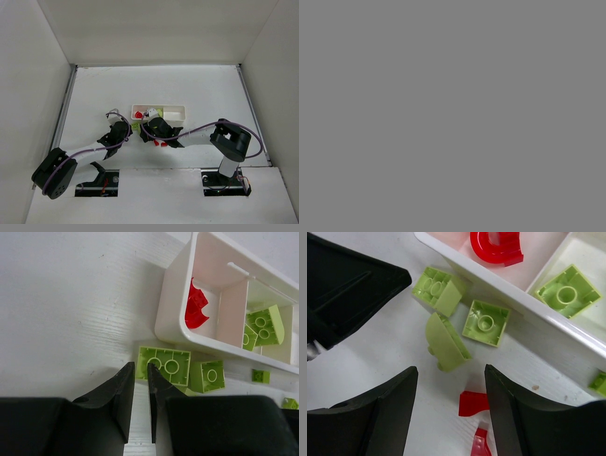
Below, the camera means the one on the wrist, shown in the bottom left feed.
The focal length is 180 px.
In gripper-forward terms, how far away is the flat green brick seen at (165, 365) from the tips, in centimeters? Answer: approx. 0.7 cm
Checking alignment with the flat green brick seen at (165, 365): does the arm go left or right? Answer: right
